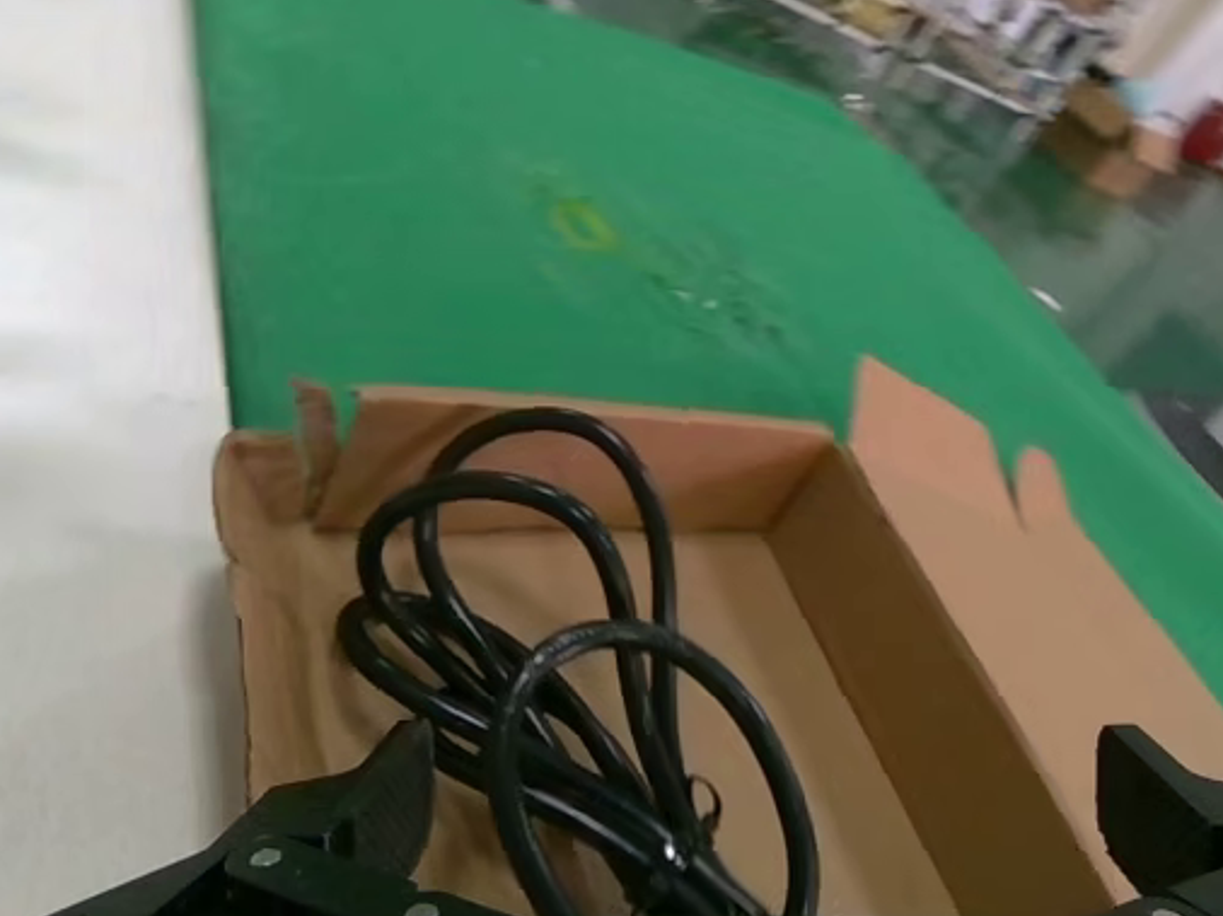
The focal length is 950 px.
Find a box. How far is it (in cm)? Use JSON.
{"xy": [1093, 136], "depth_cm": 513.3}
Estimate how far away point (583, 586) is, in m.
0.31
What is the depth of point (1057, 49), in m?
5.20
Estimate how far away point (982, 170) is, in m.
4.36
